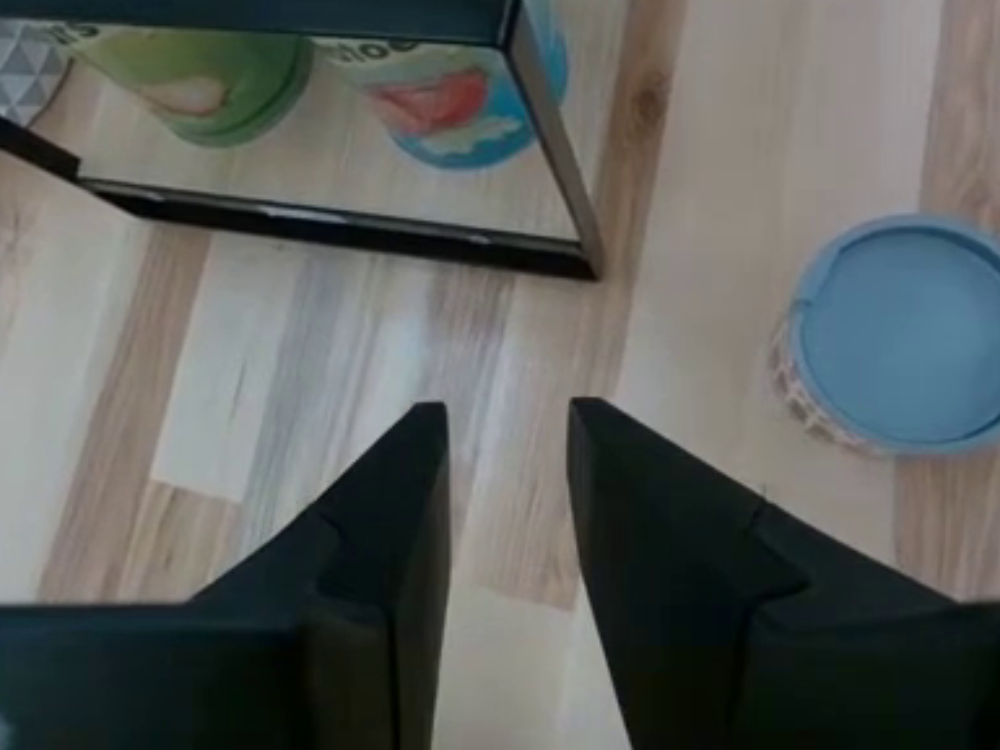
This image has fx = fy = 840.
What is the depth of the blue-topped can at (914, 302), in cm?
23.1
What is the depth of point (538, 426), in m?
0.304
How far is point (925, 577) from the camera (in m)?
0.262
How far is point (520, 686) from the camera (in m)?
0.287
